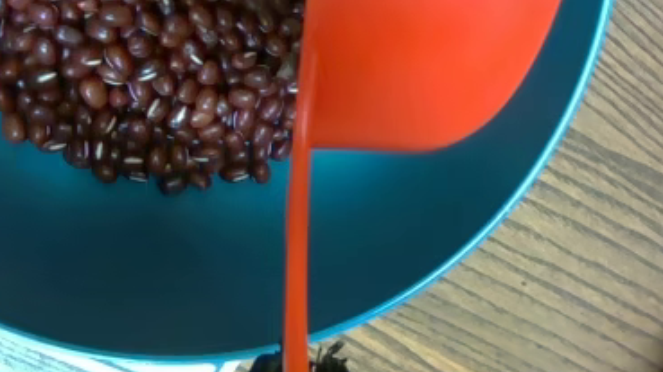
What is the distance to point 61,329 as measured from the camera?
11.3 cm

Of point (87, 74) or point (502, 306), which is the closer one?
point (87, 74)

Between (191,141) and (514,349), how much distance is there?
0.587 feet

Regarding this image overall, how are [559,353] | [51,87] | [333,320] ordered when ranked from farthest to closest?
[559,353]
[51,87]
[333,320]

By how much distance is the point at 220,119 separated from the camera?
16.1 cm

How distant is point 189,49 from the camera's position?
5.94 inches

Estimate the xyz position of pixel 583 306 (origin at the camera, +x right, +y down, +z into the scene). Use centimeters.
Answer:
(11.2, 5.4, 26.5)

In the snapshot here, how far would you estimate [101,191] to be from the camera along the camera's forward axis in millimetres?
153

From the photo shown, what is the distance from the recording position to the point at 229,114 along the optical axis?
6.34 inches

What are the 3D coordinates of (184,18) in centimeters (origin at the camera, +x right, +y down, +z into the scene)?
(-3.8, -4.3, 14.9)

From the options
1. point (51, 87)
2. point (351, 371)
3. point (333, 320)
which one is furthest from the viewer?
point (351, 371)

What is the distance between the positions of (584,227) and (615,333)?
58mm

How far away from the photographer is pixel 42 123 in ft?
0.480

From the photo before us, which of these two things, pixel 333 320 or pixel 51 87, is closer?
pixel 333 320

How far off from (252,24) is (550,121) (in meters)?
0.079

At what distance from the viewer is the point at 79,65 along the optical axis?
146mm

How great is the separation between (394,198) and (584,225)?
14.2cm

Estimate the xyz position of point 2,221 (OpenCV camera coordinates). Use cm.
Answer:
(-7.4, 0.8, 12.9)

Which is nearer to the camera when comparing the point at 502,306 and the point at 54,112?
the point at 54,112

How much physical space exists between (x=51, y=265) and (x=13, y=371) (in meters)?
0.116

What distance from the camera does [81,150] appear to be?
0.150 m

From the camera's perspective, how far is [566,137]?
0.241 metres
